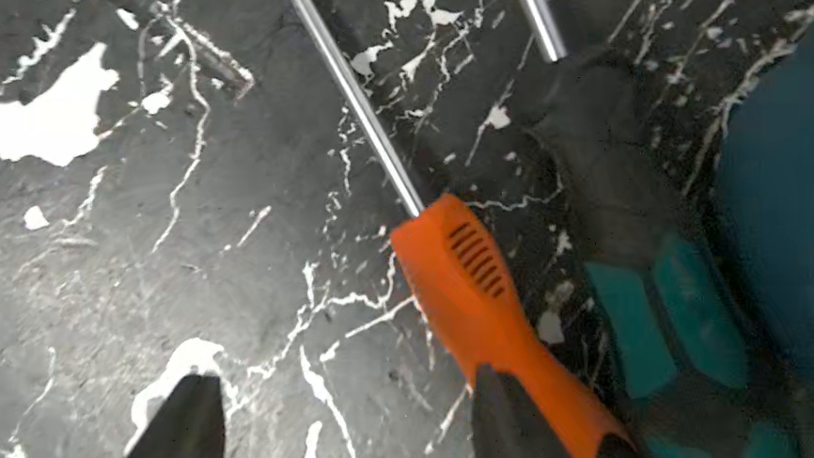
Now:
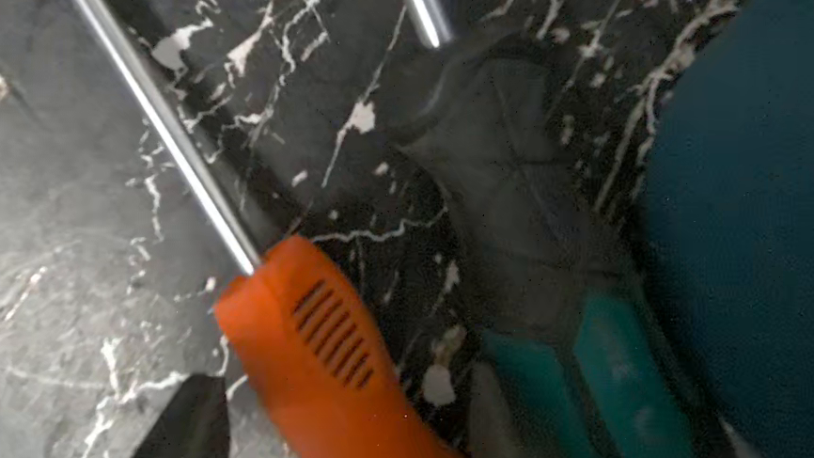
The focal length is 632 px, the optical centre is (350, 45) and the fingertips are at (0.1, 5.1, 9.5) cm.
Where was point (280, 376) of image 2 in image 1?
[434, 290]
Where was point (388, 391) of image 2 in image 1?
[514, 308]
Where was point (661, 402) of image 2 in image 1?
[720, 319]
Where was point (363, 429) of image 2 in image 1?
[495, 328]
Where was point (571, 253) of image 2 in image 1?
[651, 206]
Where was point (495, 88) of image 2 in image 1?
[596, 86]
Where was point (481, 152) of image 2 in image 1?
[586, 132]
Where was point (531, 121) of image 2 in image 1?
[624, 114]
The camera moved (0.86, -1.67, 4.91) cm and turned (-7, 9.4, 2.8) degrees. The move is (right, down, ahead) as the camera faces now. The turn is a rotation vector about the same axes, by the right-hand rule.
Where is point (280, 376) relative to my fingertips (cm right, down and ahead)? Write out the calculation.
Same point in image 1: (434, 290)
Lens distortion: small
Without the rotation = (434, 290) rotated by (7, -9.4, -2.8) degrees = (338, 201)
Shift in y = 201 - 376 = -175 px
Pixels from centre = 201 - 45 = 156 px
Depth = (focal length · move down - pixels from centre · move ahead) / shift = (632 · (-1.67) - 156 · 4.91) / (-175) = (-1055.44 - 765.96) / (-175) = -1821.4 / (-175) = 10.4 cm
Right of the camera ≈ -1.2 cm
Down from the camera ≈ 5.1 cm
From the fingertips = (right, down, depth) - fingertips = (-1.2, 5.1, 10.4) - (0.1, 5.1, 9.5) = (-1.3, 0.0, 0.9) cm
Between the fingers? maybe
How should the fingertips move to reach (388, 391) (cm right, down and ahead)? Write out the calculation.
Same point in image 1: (514, 308)
Lens distortion: small
Without the rotation = (514, 308) rotated by (7, -9.4, -2.8) degrees = (412, 210)
Shift in y = 210 - 391 = -181 px
Pixels from centre = 210 - 45 = 165 px
Depth = (focal length · move down - pixels from centre · move ahead) / shift = (632 · (-1.67) - 165 · 4.91) / (-181) = (-1055.44 - 810.15) / (-181) = -1865.59 / (-181) = 10.3 cm
Right of the camera ≈ 0.6 cm
Down from the camera ≈ 5.3 cm
From the fingertips = (right, down, depth) - fingertips = (0.6, 5.3, 10.3) - (0.1, 5.1, 9.5) = (0.5, 0.2, 0.8) cm
Between the fingers? maybe
